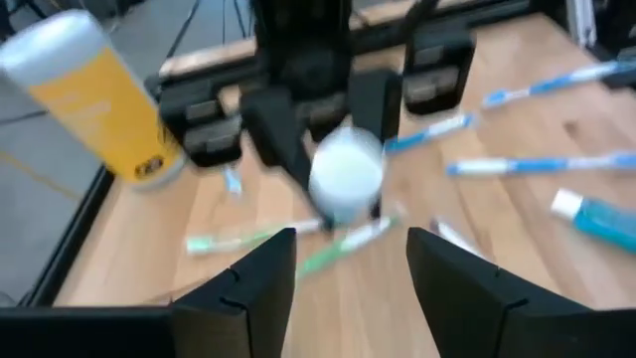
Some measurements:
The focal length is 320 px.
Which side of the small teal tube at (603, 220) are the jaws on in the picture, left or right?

left

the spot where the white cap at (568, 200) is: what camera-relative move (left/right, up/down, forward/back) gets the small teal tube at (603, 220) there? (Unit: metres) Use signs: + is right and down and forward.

[-0.017, -0.016, 0.018]

